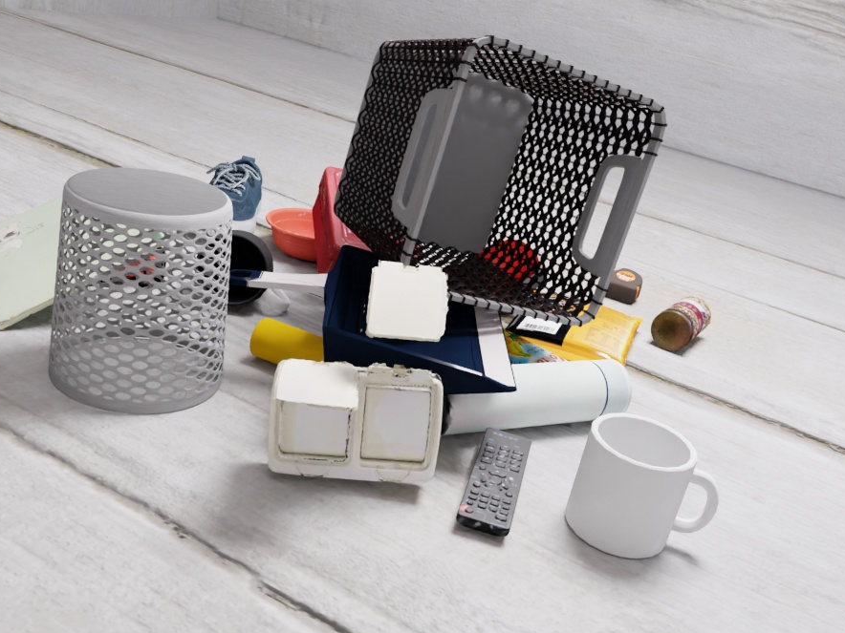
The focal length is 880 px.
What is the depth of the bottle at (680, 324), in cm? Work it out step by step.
Edge pixels: (654, 344), (706, 303)
Real size across the view ≈ 9.2 cm
Size in the image = sqrt((706 - 654)^2 + (344 - 303)^2) = 66 px
Depth = focal length * real size / size in the image = 880 * 9.2 / 66 = 122.7 cm
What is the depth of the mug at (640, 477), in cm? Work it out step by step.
Edge pixels: (566, 502), (718, 502)
Real size across the view ≈ 13.1 cm
Size in the image = 718 - 566 = 152 px
Depth = focal length * real size / size in the image = 880 * 13.1 / 152 = 75.8 cm
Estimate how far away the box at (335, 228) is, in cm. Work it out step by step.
Edge pixels: (329, 166), (357, 247)
Real size across the view ≈ 11.3 cm
Size in the image = sqrt((357 - 329)^2 + (247 - 166)^2) = 86 px
Depth = focal length * real size / size in the image = 880 * 11.3 / 86 = 115.6 cm
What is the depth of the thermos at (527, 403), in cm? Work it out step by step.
Edge pixels: (448, 403), (631, 384)
Real size across the view ≈ 19.0 cm
Size in the image = sqrt((631 - 448)^2 + (403 - 384)^2) = 184 px
Depth = focal length * real size / size in the image = 880 * 19.0 / 184 = 90.9 cm
